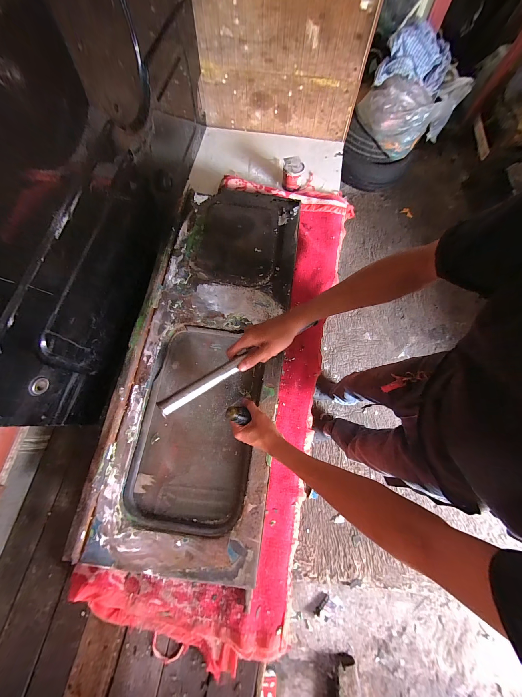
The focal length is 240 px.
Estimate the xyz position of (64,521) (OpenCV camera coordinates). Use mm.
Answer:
(-471, 415, 574)

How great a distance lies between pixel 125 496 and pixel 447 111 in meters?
2.158

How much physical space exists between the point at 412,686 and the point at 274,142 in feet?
7.635

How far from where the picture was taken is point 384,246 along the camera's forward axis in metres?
1.576

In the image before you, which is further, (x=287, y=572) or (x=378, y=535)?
(x=287, y=572)

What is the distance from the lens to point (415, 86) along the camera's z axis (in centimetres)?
117.4

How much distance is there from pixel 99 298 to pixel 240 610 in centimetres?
78.6

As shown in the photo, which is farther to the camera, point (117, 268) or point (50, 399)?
point (117, 268)

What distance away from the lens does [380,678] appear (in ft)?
3.401

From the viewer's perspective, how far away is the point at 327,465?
16.20 inches

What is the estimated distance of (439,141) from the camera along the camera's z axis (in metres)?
1.583

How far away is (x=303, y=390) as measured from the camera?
0.655 meters

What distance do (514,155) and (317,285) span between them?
5.989ft

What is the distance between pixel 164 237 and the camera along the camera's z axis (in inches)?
27.11

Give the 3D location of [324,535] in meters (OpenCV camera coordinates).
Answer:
(0.295, 0.868, 1.117)

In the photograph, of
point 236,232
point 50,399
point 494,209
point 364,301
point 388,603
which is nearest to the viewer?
point 494,209

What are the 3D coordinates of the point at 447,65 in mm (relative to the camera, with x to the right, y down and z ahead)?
(897, -1361, 1156)

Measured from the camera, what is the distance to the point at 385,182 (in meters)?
1.614

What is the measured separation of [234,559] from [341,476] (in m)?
0.300

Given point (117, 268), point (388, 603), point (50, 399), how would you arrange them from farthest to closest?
point (388, 603)
point (117, 268)
point (50, 399)

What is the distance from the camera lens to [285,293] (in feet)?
2.171

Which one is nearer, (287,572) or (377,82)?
(287,572)

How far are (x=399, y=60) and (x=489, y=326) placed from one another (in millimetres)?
1610
